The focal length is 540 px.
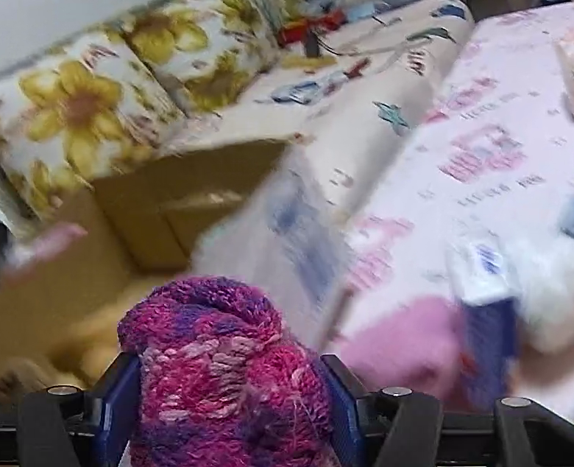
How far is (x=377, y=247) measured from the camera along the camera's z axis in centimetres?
40.0

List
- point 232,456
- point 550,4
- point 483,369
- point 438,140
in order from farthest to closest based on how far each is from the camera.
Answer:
point 550,4, point 438,140, point 483,369, point 232,456

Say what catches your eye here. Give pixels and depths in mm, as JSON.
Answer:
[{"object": "small blue carton", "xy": [487, 313], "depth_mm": 205}, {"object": "table", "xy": [502, 136], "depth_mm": 472}, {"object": "magenta knitted roll", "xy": [229, 401], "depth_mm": 118}, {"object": "pink rolled sock", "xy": [406, 350], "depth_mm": 222}]

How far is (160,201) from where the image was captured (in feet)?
1.320

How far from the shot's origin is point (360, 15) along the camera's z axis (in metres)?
1.782

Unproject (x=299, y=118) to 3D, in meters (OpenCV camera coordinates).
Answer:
(0.027, -0.236, 1.119)

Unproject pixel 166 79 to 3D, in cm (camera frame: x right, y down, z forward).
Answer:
(-31.1, -40.6, 138.3)

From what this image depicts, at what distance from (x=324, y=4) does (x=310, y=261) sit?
70.26 inches

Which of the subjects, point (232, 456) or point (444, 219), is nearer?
point (232, 456)

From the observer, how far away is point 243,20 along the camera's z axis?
1515 mm

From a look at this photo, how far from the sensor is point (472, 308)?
0.670ft

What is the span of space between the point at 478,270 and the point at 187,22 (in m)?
1.367

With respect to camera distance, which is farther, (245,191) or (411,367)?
(245,191)

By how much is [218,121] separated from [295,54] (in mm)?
495

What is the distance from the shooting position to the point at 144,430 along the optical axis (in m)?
0.117

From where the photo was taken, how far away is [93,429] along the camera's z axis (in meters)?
0.093

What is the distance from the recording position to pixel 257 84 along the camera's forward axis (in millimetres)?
1518

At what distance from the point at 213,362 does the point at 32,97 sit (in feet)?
3.416
